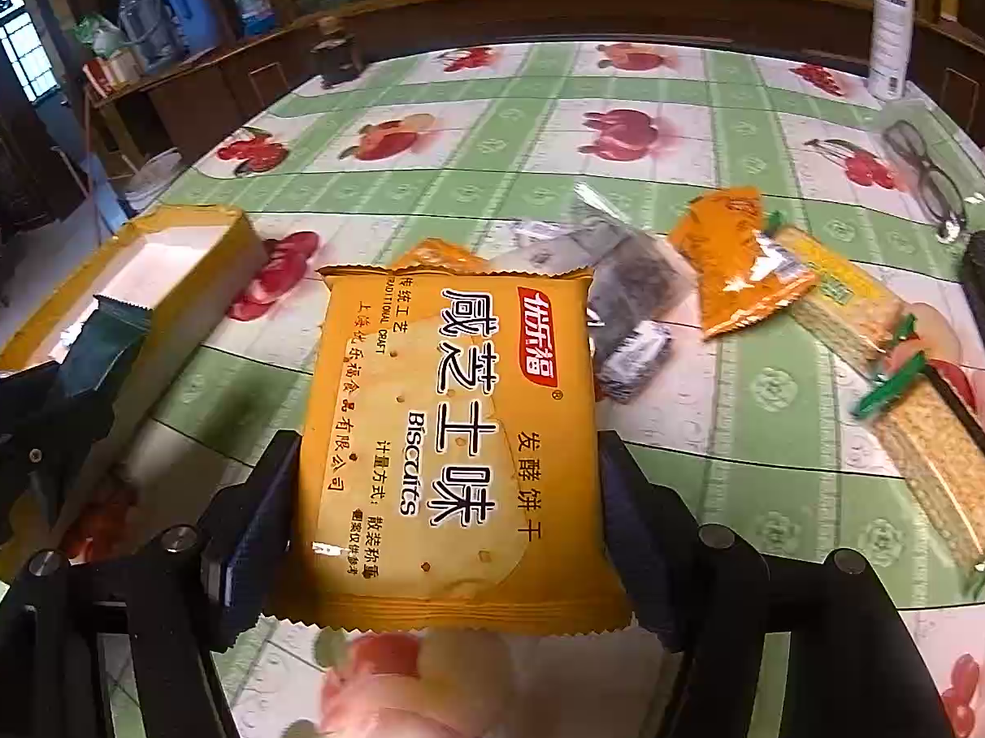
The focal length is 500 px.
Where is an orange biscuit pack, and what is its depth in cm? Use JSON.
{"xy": [446, 502], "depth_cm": 9.7}
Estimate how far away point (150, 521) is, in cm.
20.4
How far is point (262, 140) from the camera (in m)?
0.519
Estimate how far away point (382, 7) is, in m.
1.146
